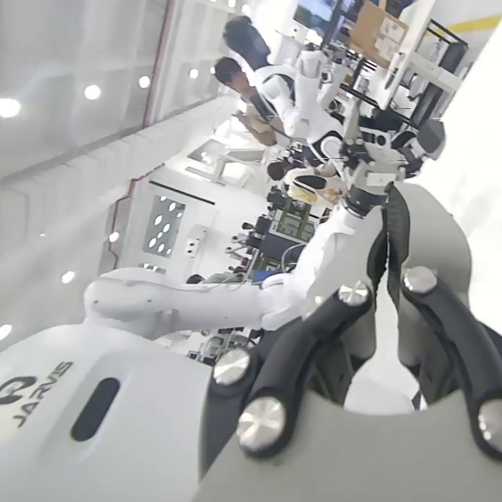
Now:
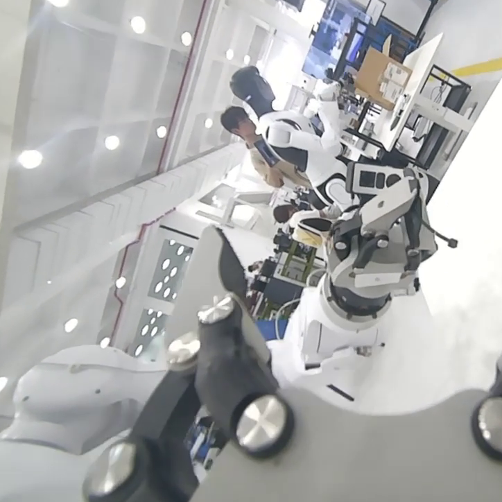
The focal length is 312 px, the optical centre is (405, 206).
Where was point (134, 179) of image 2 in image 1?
[119, 132]
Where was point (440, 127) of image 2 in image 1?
[435, 87]
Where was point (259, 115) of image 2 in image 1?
[254, 69]
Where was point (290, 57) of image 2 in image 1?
[279, 2]
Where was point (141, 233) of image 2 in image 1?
[131, 188]
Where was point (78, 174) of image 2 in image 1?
[61, 123]
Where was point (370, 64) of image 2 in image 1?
[366, 18]
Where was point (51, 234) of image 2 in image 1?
[41, 184]
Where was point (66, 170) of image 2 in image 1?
[49, 118]
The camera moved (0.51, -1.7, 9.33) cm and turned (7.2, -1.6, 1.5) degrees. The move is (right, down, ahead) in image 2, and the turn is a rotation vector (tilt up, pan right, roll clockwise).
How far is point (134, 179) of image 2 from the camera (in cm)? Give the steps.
In image 1: (119, 132)
Lens distortion: small
Corrected for the turn = (119, 132) rotated by (-7.2, 1.6, -1.5) degrees = (139, 181)
Parallax in x = 139 − 134 = 5 px, too small to triangulate
Estimated depth ≈ 470.7 cm
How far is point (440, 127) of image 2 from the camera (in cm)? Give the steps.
In image 1: (435, 87)
Lens distortion: small
Corrected for the turn = (435, 87) rotated by (-7.2, 1.6, -1.5) degrees = (440, 129)
Parallax in y = 129 − 127 = 2 px, too small to triangulate
Estimated depth ≈ 277.1 cm
